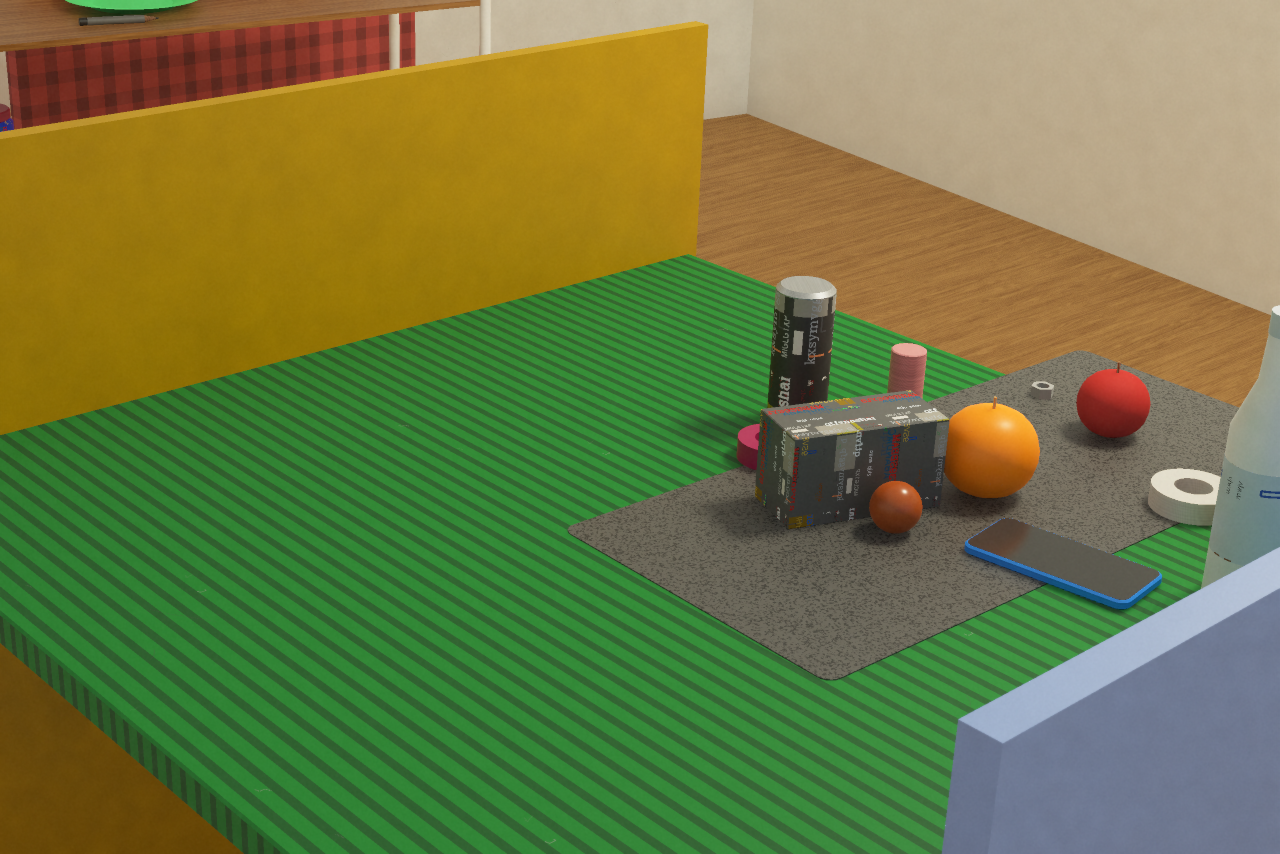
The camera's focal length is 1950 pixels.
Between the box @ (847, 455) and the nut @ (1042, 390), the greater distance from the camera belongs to the nut.
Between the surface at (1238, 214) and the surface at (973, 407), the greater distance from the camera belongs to the surface at (1238, 214).
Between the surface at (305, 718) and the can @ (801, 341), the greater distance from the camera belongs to the can @ (801, 341).
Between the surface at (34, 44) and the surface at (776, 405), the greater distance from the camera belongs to the surface at (34, 44).
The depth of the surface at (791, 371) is 1.71 metres.
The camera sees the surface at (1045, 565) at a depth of 1.50 metres.
